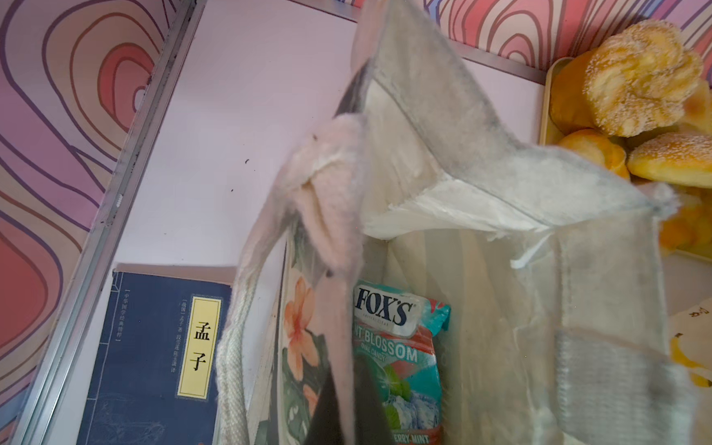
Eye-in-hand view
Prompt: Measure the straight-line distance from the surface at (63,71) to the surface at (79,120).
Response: 47 millimetres.

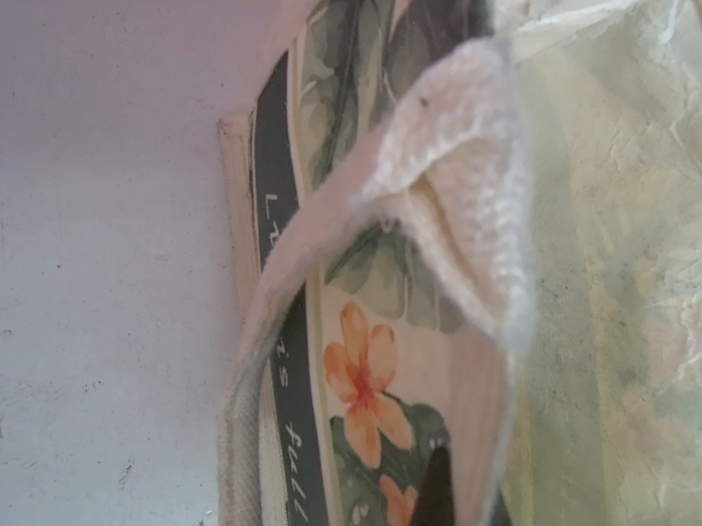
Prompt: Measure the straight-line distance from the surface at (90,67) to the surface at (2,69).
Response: 36 millimetres.

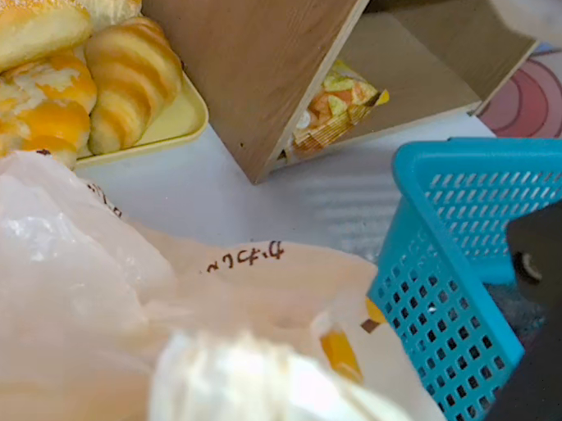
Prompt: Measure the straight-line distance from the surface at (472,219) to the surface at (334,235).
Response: 98 millimetres.

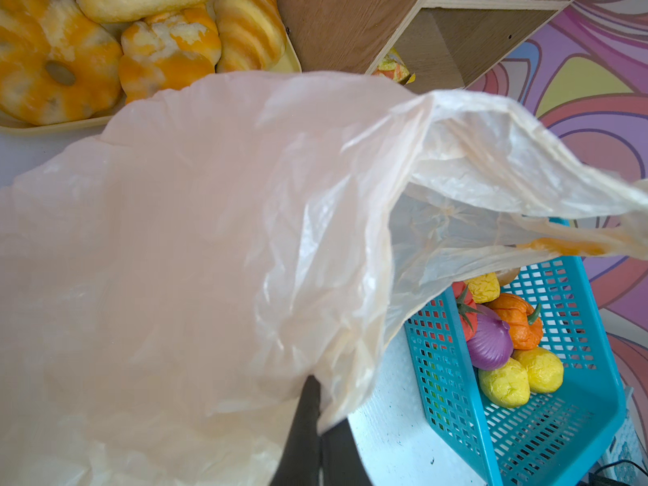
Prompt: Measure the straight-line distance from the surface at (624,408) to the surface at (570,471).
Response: 139 millimetres.

